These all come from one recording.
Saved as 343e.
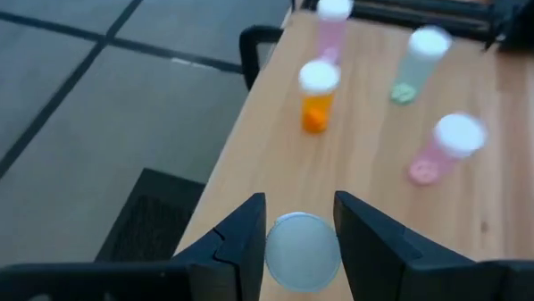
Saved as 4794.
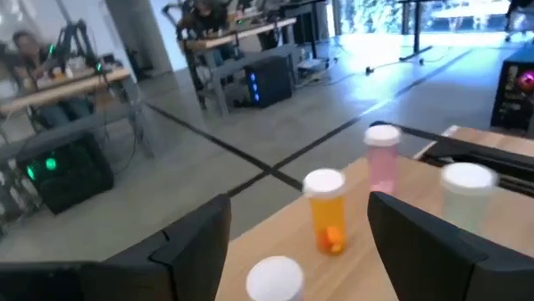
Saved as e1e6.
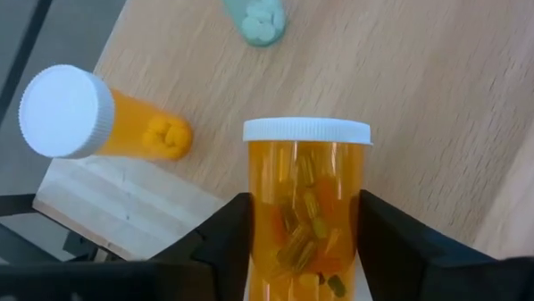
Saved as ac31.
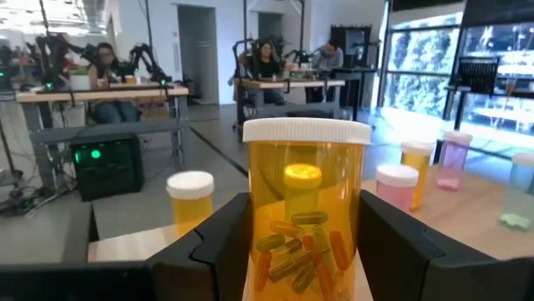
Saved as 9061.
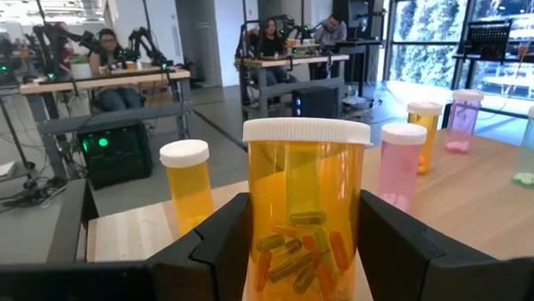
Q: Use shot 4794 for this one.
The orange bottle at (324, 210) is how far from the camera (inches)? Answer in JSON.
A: {"value_in": 7.6}
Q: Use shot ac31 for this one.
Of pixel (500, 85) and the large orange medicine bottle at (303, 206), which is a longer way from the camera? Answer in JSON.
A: {"value": "pixel (500, 85)"}
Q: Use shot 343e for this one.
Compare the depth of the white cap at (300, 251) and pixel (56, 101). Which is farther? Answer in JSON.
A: {"value": "pixel (56, 101)"}
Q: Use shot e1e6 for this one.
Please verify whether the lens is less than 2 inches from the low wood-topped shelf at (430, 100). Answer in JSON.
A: {"value": false}
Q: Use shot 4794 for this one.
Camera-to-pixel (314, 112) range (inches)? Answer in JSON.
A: {"value_in": 112.0}
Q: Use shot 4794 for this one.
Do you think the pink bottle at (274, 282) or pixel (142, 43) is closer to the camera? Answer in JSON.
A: {"value": "pink bottle at (274, 282)"}
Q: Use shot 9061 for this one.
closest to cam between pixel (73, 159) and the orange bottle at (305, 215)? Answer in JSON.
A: {"value": "orange bottle at (305, 215)"}
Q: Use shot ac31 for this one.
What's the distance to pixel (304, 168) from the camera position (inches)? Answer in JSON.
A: {"value_in": 3.4}
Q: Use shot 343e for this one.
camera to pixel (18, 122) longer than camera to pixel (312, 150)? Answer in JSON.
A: {"value": true}
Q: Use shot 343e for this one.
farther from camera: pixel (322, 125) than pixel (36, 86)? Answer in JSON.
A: {"value": false}
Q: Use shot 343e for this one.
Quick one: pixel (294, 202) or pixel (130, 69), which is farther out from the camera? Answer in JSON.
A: {"value": "pixel (130, 69)"}
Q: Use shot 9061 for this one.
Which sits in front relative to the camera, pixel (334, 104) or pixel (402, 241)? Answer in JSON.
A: {"value": "pixel (402, 241)"}
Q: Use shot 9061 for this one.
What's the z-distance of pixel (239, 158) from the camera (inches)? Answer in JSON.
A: {"value_in": 108.6}
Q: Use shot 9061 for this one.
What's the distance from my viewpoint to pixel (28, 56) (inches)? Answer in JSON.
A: {"value_in": 99.1}
